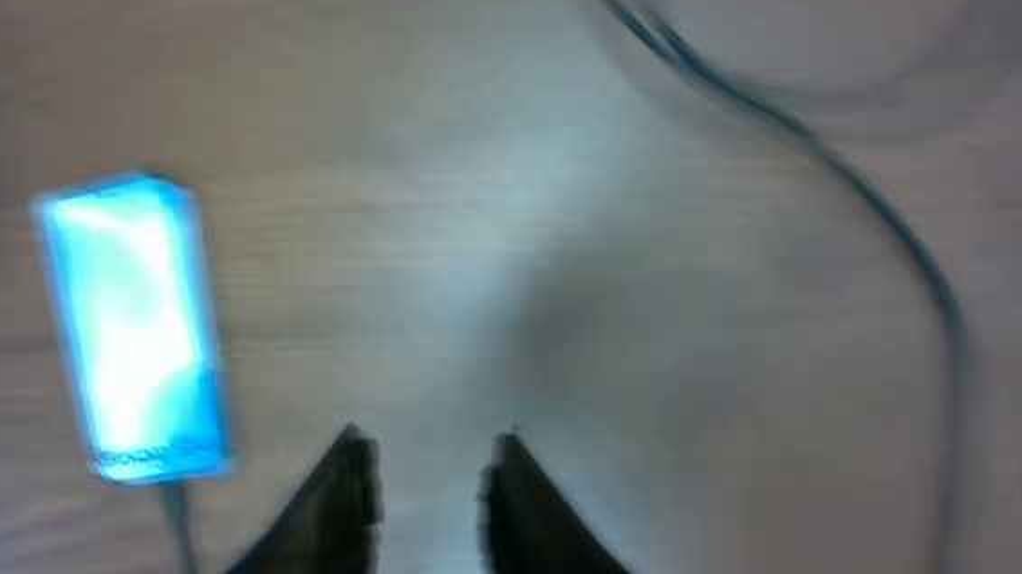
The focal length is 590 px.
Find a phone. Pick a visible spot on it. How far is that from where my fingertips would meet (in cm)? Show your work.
Where the fingertips would meet: at (441, 461), depth ≈ 9.5 cm
Phone: at (116, 222), depth ≈ 31.4 cm
Ahead = object depth − fingertip depth = 31.4 − 9.5 = 21.9 cm
Right of the fingertips ≈ -17.5 cm
Down from the fingertips ≈ -4.8 cm
Distance = √(ahead² + right² + down²) = √(21.9² + (-17.5)² + (-4.8)²) = 28.4 cm
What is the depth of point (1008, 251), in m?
0.255
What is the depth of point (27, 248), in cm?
32.8
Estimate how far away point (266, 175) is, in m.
0.306
